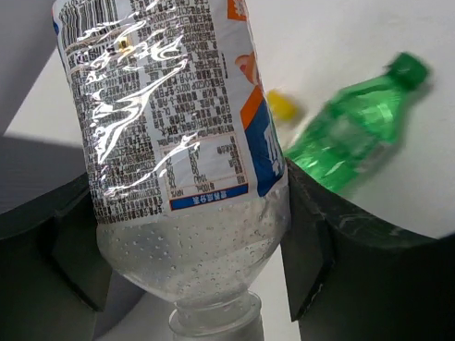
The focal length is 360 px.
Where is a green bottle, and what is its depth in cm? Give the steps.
Pixel: (357, 126)
Edge pixels: (337, 93), (390, 146)
Size in pixels = √((390 - 337)² + (146 - 93)²) = 75 px
Actual size ≈ 5.8 cm
Distance from the camera = focal length × actual size / size in pixels = 360 × 5.8 / 75 = 27.8 cm
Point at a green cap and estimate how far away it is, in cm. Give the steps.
Pixel: (407, 68)
Edge pixels: (394, 60), (423, 80)
Size in pixels = √((423 - 394)² + (80 - 60)²) = 35 px
Actual size ≈ 2.8 cm
Distance from the camera = focal length × actual size / size in pixels = 360 × 2.8 / 35 = 28.8 cm
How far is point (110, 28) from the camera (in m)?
0.097
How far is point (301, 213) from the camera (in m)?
0.102
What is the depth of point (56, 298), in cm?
8.3
